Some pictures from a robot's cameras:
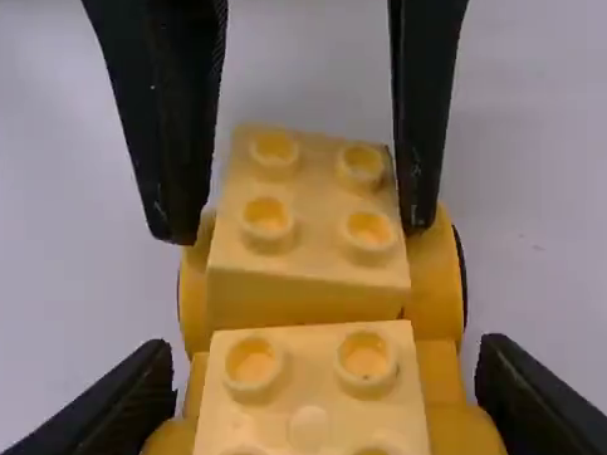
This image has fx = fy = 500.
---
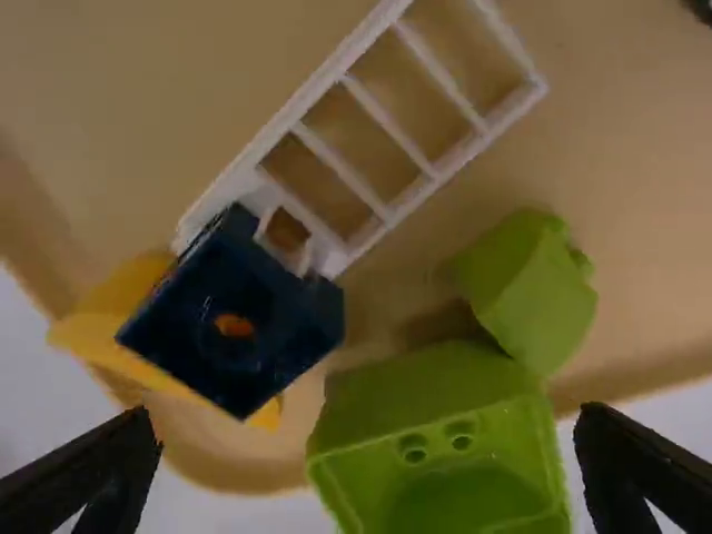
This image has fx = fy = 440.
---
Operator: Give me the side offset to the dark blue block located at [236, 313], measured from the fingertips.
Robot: 2.7 centimeters to the left or so.
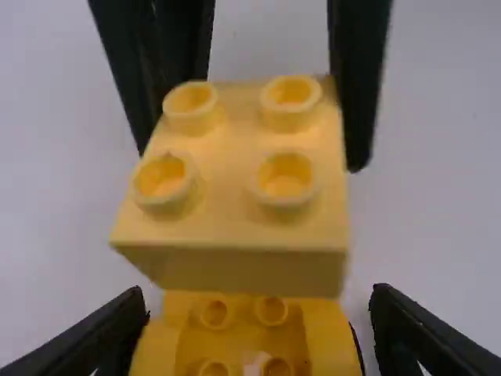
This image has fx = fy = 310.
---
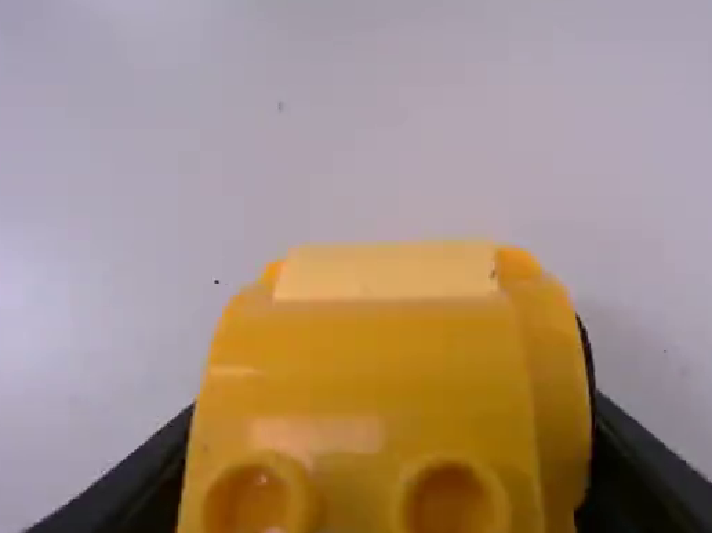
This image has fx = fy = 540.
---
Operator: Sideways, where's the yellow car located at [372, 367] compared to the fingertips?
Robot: Looks like 0.4 centimeters to the left.
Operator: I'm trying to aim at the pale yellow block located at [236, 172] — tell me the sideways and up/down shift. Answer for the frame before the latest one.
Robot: Shift it 0.4 centimeters to the left and 5.4 centimeters up.
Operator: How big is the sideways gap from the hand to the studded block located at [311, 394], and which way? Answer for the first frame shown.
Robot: Just about 0.3 centimeters to the left.
